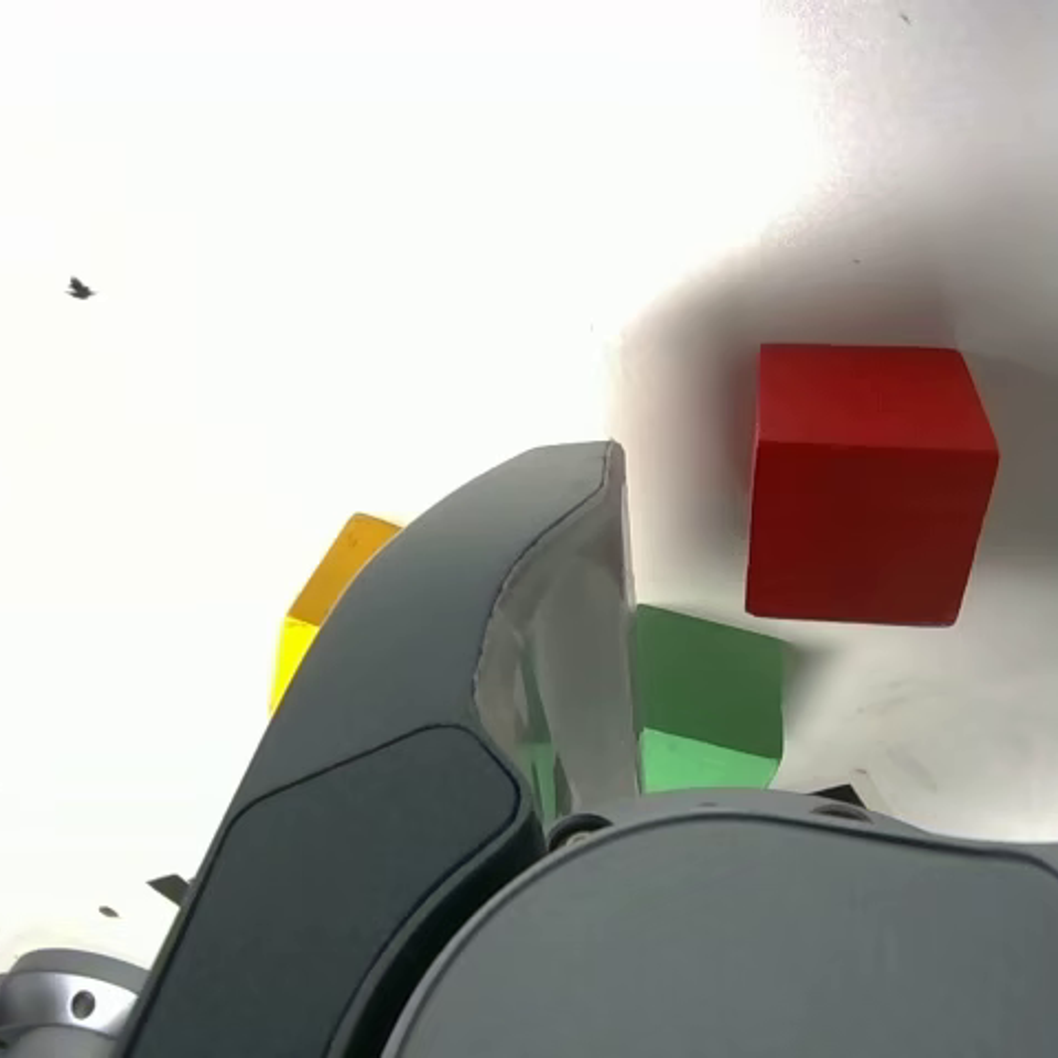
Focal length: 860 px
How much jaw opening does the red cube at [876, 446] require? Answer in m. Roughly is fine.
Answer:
Approximately 0.04 metres.
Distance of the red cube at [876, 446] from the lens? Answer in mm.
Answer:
That's 145 millimetres.
